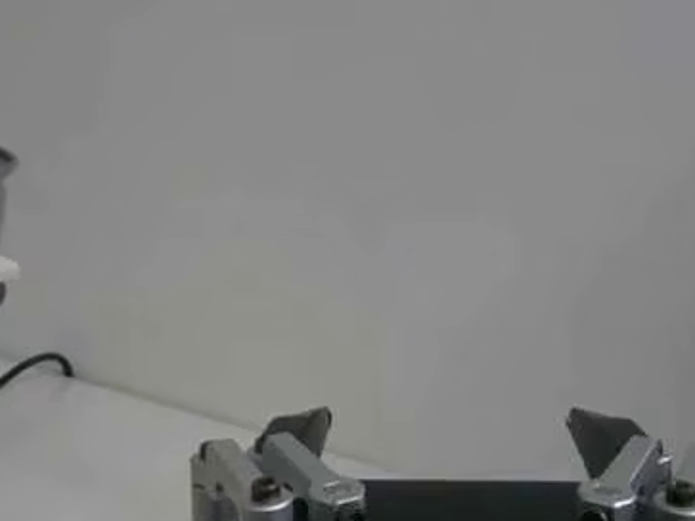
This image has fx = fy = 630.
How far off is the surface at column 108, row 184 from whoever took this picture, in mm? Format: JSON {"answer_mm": 585}
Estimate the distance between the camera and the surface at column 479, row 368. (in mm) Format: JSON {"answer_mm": 497}
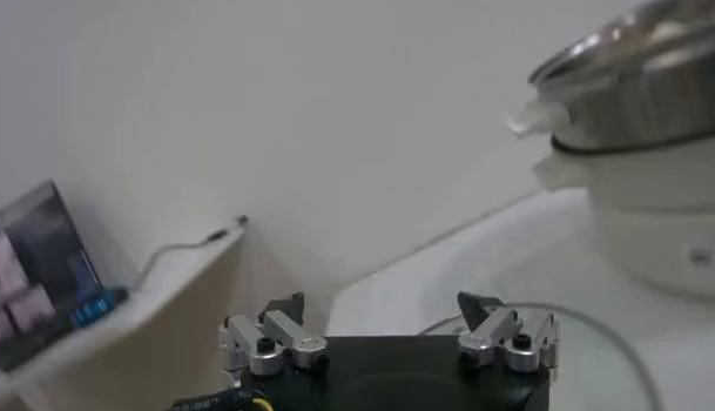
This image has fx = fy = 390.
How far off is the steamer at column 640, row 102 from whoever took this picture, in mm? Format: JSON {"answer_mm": 266}
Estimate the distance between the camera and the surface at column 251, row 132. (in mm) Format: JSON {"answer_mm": 703}
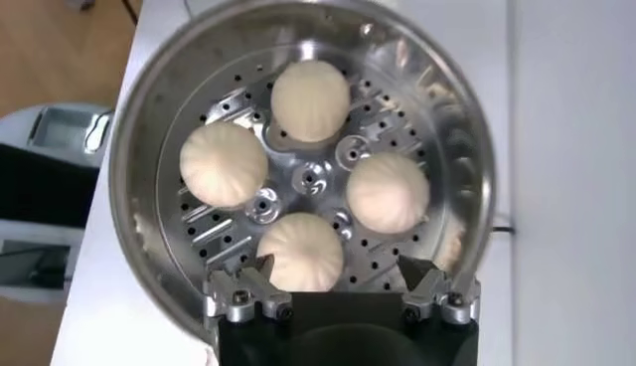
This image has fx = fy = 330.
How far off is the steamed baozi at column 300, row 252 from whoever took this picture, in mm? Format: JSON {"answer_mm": 259}
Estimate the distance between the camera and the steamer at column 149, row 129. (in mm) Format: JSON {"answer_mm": 277}
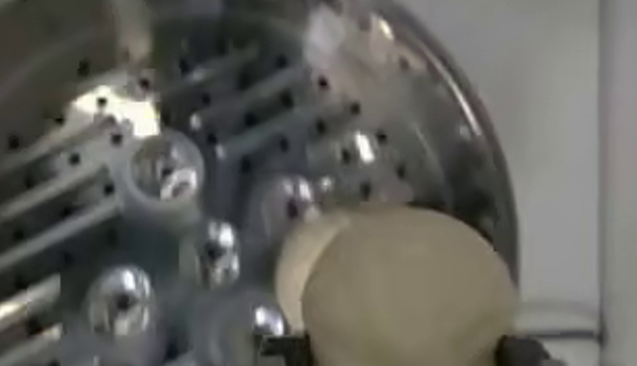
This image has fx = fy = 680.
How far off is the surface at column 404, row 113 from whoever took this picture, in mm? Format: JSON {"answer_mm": 355}
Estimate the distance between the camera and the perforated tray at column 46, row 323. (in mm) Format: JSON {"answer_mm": 343}
